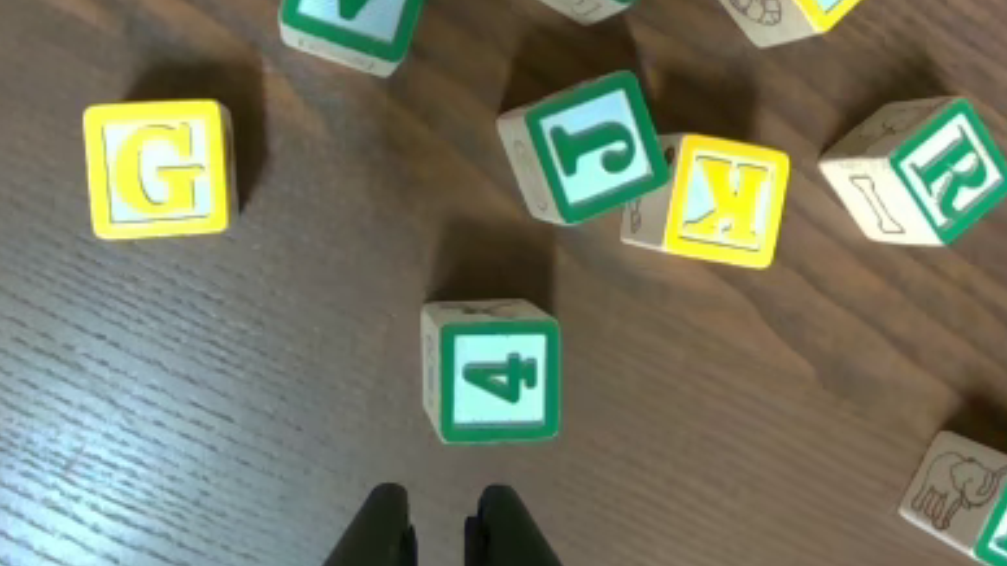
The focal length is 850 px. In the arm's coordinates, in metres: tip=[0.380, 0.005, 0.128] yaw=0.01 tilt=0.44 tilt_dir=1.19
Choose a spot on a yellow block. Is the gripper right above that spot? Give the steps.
Yellow block: pixel (159, 172)
Where the gripper would land: (342, 331)
Gap right in the image ≈ -0.043 m
Gap up in the image ≈ 0.041 m
Image right, in the arm's axes = (cos(yaw), sin(yaw)) = (cos(0.01), sin(0.01)) = (1.000, 0.010)
Image up, in the arm's axes = (-sin(yaw), cos(yaw)) = (-0.010, 1.000)
Move = gap right × image right + gap up × image up = -0.043 × (1.000, 0.010) + 0.041 × (-0.010, 1.000) = (-0.043, 0.041) m
New position = tip + move = (0.380, 0.005) + (-0.043, 0.041) = (0.337, 0.046) m
Distance to move = √((-0.043)² + 0.041²) = 0.059 m
Lined up (within 0.02 m)? 0.059 ≥ 0.02, so no
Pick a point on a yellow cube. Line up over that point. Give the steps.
Yellow cube: pixel (707, 219)
Where the gripper would land: (342, 331)
Gap right in the image ≈ 0.089 m
Gap up in the image ≈ 0.032 m
Image right, in the arm's axes = (cos(yaw), sin(yaw)) = (cos(0.01), sin(0.01)) = (1.000, 0.010)
Image up, in the arm's axes = (-sin(yaw), cos(yaw)) = (-0.010, 1.000)
Move = gap right × image right + gap up × image up = 0.089 × (1.000, 0.010) + 0.032 × (-0.010, 1.000) = (0.089, 0.033) m
New position = tip + move = (0.380, 0.005) + (0.089, 0.033) = (0.469, 0.038) m
Distance to move = √(0.089² + 0.033²) = 0.095 m
Already lined up (within 0.02 m)? 0.095 ≥ 0.02, so no
